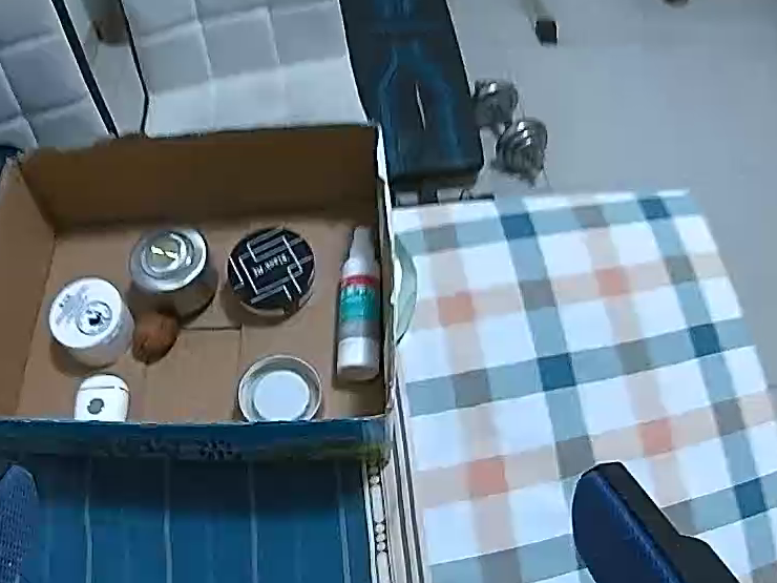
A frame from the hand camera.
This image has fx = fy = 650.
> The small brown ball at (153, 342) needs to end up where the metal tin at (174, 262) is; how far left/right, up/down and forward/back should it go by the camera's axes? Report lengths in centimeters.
2 cm to the right; 7 cm up; 0 cm back
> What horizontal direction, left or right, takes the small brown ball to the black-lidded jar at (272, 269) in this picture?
right
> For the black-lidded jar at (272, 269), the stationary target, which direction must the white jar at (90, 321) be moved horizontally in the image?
right
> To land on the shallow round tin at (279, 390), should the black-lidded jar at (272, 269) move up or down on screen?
down
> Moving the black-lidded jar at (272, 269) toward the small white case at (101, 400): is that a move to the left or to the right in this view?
left
